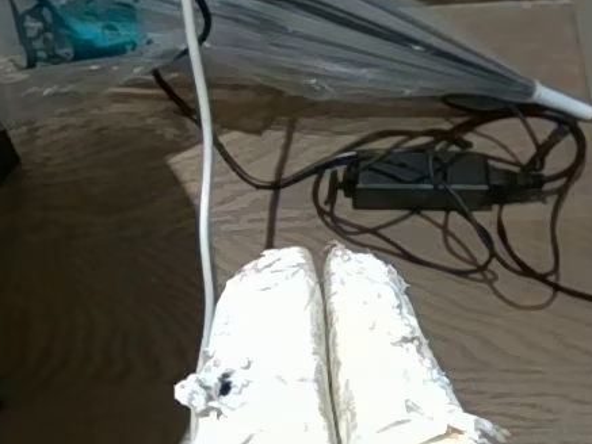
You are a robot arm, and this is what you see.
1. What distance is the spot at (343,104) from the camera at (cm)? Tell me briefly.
The distance from the camera to the spot at (343,104) is 96.2cm.
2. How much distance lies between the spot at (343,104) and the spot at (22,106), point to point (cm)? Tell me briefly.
The vector from the spot at (343,104) to the spot at (22,106) has a length of 33.5cm.
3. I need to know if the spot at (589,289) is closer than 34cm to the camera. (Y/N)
N.
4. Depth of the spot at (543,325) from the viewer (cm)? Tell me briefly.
In camera coordinates, the spot at (543,325) has a depth of 81.8cm.
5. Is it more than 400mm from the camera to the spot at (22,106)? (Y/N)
Y.
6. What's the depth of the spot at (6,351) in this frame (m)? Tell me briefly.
In camera coordinates, the spot at (6,351) has a depth of 0.819m.
